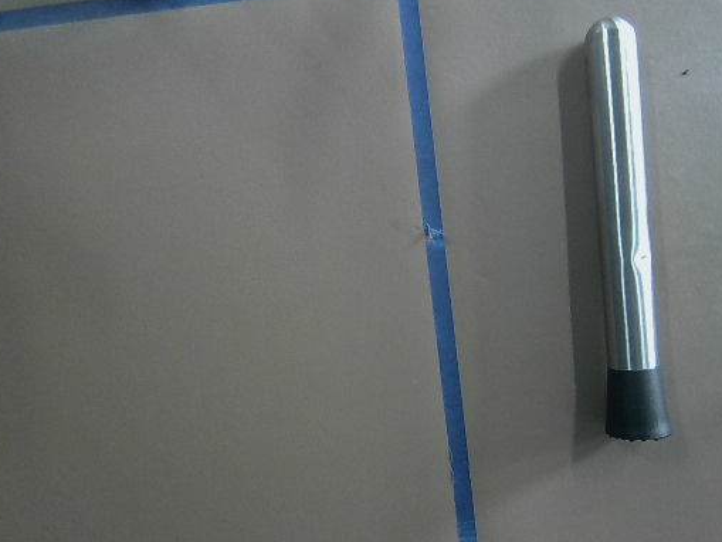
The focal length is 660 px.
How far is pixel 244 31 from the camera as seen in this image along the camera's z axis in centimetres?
34.3

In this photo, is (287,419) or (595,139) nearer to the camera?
(595,139)

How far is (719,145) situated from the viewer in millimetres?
336

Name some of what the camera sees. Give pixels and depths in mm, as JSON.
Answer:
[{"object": "steel muddler", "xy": [623, 224], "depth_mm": 322}]

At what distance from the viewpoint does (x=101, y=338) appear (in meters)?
0.353

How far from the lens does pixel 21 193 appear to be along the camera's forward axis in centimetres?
35.1

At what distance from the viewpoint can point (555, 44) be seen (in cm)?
33.7

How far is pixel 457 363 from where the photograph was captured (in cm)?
34.6

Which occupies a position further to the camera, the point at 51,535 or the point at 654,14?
the point at 51,535

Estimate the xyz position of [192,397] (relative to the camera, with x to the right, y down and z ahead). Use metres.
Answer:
(-0.090, 0.068, 0.353)

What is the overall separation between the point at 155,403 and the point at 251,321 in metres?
0.068

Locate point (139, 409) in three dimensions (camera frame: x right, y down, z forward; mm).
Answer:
(-118, 74, 354)

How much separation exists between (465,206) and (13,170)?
235mm

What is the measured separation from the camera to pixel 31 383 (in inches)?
14.01

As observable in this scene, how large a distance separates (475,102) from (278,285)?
0.456ft

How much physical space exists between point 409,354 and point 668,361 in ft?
0.452

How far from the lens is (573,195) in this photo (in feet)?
1.116
